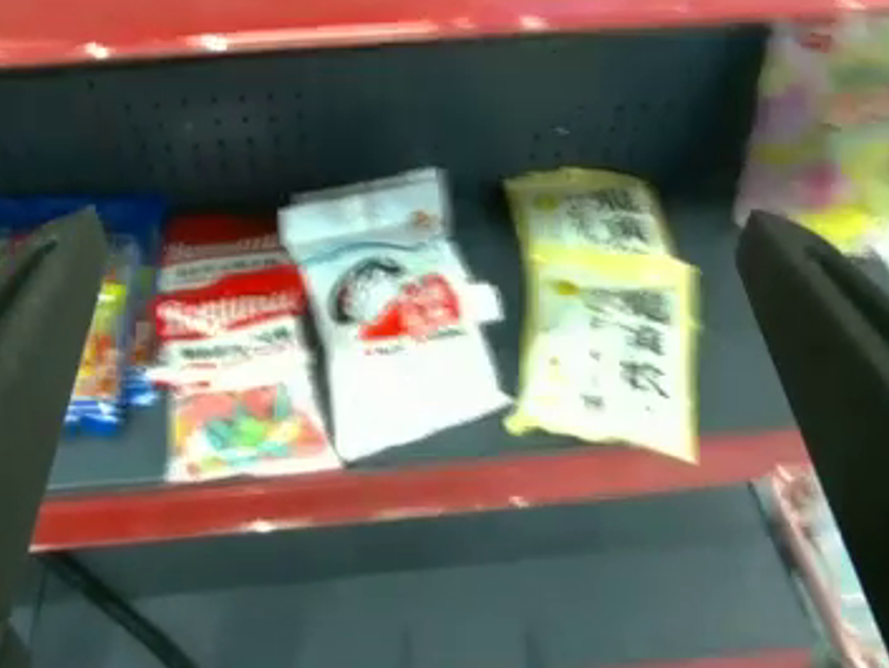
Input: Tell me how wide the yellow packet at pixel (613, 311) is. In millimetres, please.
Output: About 131 mm across.
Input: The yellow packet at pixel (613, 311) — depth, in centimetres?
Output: The yellow packet at pixel (613, 311) sits about 68.4 cm away.
